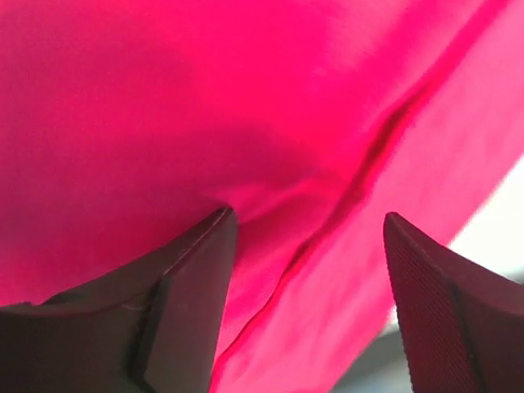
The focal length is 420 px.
how much to nudge the hand left or right for the crimson t-shirt at column 243, row 66
[cm]
Answer:
Close to 1.6 cm to the left.
